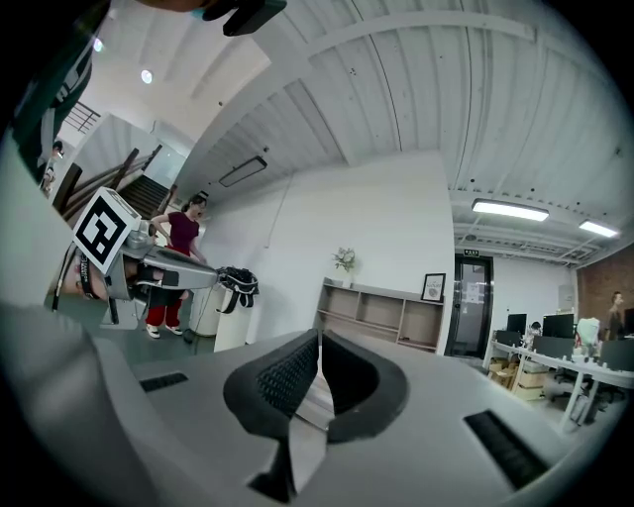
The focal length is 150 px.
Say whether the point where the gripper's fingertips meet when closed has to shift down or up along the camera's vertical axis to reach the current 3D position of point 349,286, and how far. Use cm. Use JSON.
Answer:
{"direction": "down", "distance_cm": 14.7}

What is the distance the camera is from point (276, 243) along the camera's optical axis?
1277 millimetres

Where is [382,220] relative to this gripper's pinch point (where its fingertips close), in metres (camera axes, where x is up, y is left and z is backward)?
(0.242, -0.384, -0.722)

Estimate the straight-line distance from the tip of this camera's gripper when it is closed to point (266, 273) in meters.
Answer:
1.24

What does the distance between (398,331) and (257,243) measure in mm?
1383

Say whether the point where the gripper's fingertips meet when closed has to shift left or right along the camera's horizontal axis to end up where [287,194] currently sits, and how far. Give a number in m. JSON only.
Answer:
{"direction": "left", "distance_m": 0.292}

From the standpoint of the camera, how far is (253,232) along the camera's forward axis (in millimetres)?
1522

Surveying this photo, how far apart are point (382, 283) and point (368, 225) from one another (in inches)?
14.01

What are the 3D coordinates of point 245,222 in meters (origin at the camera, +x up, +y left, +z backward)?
(0.360, 0.882, -1.664)

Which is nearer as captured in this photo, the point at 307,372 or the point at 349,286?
the point at 307,372

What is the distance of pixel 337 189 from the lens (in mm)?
1062

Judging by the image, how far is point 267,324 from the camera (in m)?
1.12

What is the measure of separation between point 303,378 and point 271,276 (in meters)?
1.21

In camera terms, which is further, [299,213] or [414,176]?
[299,213]

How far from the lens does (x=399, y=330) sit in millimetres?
654

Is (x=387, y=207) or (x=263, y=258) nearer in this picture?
(x=387, y=207)

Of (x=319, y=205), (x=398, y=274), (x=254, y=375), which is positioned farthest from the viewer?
(x=319, y=205)

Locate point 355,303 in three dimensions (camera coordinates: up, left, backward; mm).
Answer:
(-296, -209, -822)

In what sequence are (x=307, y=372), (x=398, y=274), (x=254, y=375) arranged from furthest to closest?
1. (x=398, y=274)
2. (x=307, y=372)
3. (x=254, y=375)

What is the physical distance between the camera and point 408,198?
2.524 feet

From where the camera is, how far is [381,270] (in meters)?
0.77

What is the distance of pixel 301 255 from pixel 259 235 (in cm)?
62.9

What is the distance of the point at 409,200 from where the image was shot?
2.504ft

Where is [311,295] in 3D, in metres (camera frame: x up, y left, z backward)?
(-0.289, 0.049, -0.972)

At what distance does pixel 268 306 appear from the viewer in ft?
3.80

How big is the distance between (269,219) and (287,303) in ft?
2.72

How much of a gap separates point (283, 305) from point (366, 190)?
101.3 cm
